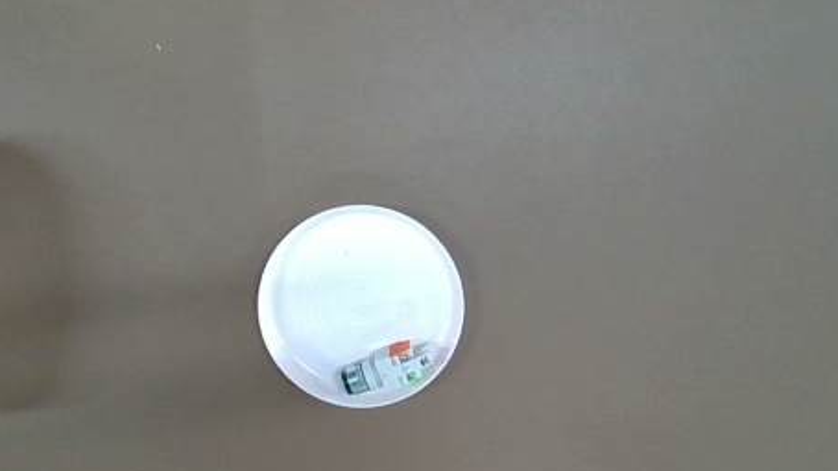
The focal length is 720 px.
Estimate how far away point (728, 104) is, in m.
0.626
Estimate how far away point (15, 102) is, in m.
0.639
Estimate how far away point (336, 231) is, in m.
0.644
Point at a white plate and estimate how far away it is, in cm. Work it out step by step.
Location: (362, 279)
Endpoints: (259, 306), (464, 306)
Span in pixels = 464 - 259 = 205 px
Actual span ~ 18.5 cm
Depth = focal length * actual span / span in pixels = 720 * 18.5 / 205 = 65.0 cm
